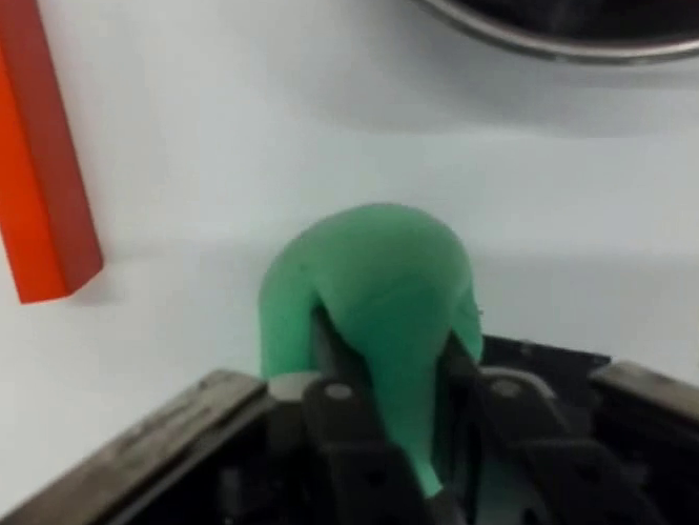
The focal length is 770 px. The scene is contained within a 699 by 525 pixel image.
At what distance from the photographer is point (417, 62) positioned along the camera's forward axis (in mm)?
200

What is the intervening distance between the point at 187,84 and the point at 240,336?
72 mm

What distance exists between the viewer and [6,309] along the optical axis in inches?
8.68

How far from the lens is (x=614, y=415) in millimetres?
126

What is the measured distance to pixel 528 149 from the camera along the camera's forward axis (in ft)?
0.67

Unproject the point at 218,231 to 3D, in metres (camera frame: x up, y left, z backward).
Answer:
(0.009, 0.037, -0.212)

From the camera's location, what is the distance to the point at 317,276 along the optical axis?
0.542 feet

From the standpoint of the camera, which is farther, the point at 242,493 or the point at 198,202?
the point at 198,202

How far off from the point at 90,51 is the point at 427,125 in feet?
0.30

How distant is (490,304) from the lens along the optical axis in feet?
0.70

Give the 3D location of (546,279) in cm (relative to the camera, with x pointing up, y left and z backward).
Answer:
(-0.5, -5.1, -21.2)

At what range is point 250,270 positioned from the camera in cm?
21.5

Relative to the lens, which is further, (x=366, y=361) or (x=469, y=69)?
(x=469, y=69)

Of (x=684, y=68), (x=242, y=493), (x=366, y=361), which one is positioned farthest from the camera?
(x=684, y=68)

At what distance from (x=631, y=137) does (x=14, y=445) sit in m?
0.20

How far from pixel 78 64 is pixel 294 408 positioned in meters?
0.12

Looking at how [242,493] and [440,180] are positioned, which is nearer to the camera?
[242,493]

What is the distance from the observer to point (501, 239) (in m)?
0.21

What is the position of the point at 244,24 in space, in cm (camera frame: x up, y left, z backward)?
(6.1, 2.7, -19.9)

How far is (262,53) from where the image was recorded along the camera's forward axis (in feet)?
0.66

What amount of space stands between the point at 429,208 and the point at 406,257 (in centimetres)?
5.0

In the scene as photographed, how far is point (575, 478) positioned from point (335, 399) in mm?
40

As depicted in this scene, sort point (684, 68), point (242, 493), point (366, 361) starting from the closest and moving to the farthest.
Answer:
point (242, 493)
point (366, 361)
point (684, 68)
